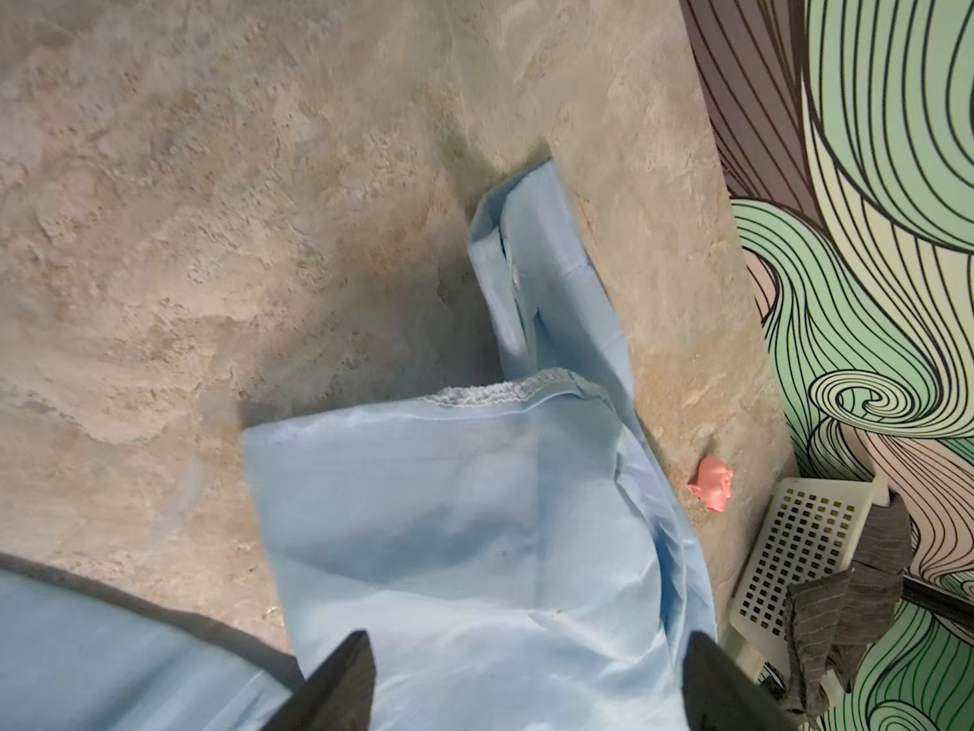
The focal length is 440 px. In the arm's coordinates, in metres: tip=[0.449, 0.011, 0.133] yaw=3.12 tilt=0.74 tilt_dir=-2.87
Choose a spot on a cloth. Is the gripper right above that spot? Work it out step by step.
Cloth: at (55, 686)
Where the gripper would land: (326, 467)
Error right in the picture ≈ -0.088 m
Error up in the picture ≈ -0.046 m
Picture right, in the arm's axes = (cos(yaw), sin(yaw)) = (cos(3.12), sin(3.12)) = (-1.000, 0.022)
Picture up, in the arm's axes = (-sin(yaw), cos(yaw)) = (-0.022, -1.000)
Move = error right · picture right + error up · picture up = -0.088 · (-1.000, 0.022) + (-0.046) · (-0.022, -1.000) = (0.089, 0.044) m
Target = tip + move = (0.449, 0.011) + (0.089, 0.044) = (0.538, 0.055) m
Distance to move = √(0.089² + 0.044²) = 0.099 m
Lined up (within 0.02 m)? 0.099 ≥ 0.02, so no
